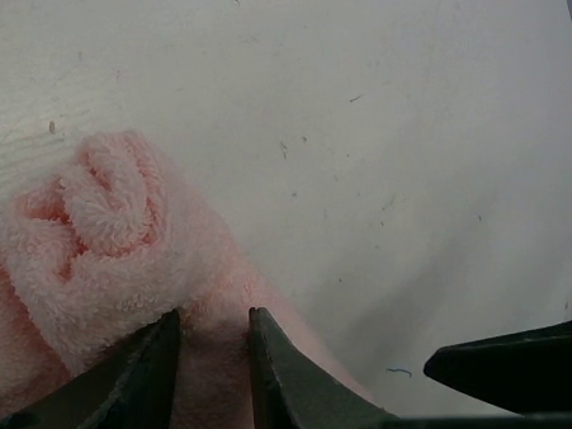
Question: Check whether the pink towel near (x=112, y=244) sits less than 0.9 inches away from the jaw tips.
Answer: no

